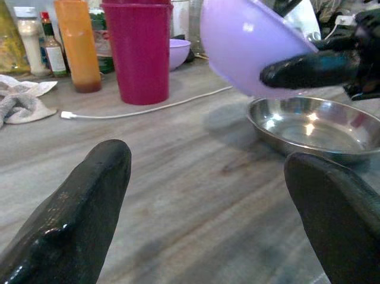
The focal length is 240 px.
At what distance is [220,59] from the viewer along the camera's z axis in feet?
0.705

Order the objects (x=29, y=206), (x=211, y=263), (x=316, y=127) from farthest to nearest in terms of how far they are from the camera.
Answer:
(x=316, y=127) > (x=29, y=206) > (x=211, y=263)

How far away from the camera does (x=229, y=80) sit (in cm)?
23.2

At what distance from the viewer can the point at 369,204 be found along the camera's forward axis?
0.062m

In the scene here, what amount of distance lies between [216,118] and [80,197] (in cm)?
29.8

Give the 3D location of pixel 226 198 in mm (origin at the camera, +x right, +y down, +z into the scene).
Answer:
(31, 47, 207)

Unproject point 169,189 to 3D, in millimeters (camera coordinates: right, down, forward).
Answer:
(-20, 41, 215)

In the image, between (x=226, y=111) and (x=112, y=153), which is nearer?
(x=112, y=153)

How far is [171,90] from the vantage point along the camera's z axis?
46.4cm

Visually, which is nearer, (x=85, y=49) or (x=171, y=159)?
(x=171, y=159)

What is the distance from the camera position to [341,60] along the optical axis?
0.171 meters

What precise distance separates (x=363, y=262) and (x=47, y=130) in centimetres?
34.7

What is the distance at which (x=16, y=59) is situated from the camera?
1.681 ft

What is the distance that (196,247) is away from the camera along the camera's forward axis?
165 mm

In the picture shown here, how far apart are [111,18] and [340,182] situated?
14.63 inches

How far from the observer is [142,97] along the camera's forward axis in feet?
1.274

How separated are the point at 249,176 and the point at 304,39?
0.126 meters

